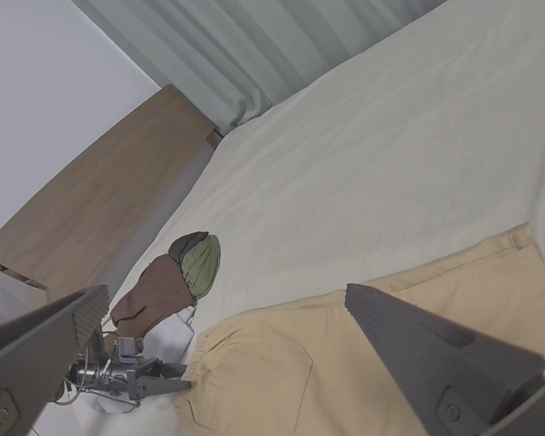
- the surface at column 68, row 261–the surface at column 211, row 200 distance: 59.6 centimeters
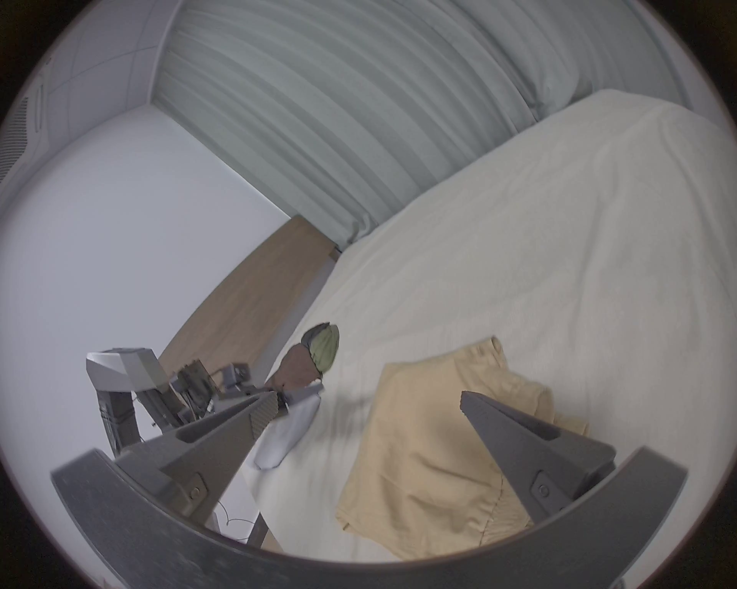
- the surface at column 238, row 138–the surface at column 457, row 168 distance: 144.1 centimeters
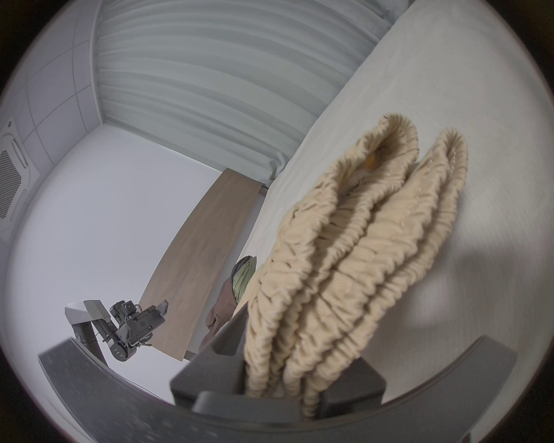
- the surface at column 244, row 229–the surface at column 178, row 117 distance: 113.4 centimeters
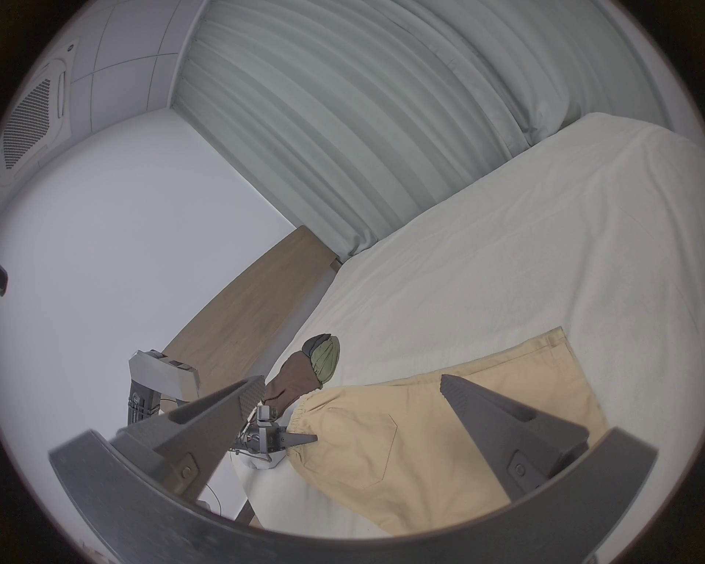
- the surface at column 246, row 169–the surface at column 295, row 245 distance: 76.0 centimeters
